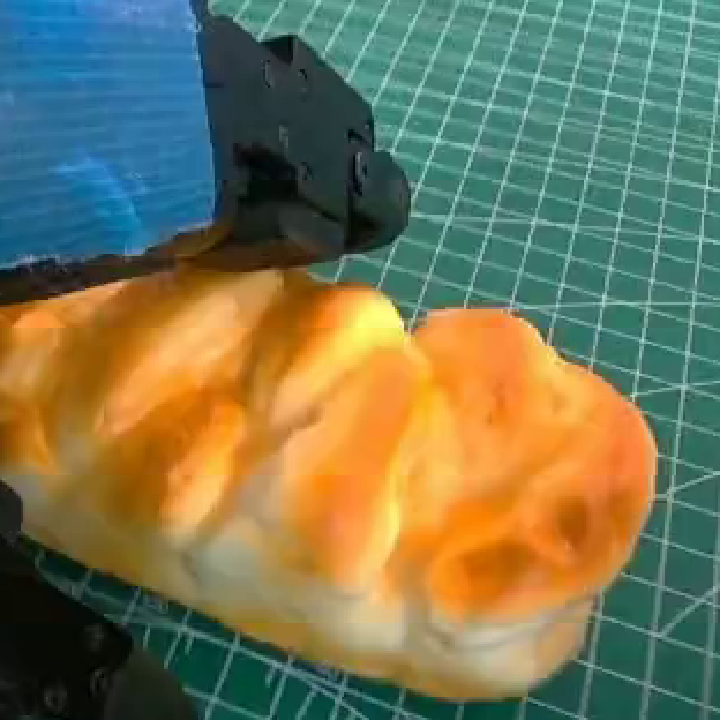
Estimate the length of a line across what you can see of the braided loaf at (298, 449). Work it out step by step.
True span ~ 5.6 cm
Endpoints: (242, 632), (349, 284)
Span in pixels = sqrt((349 - 242)**2 + (632 - 284)**2) = 364 px
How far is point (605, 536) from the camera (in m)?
0.121
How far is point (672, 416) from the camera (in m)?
0.178
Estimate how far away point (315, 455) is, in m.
0.126
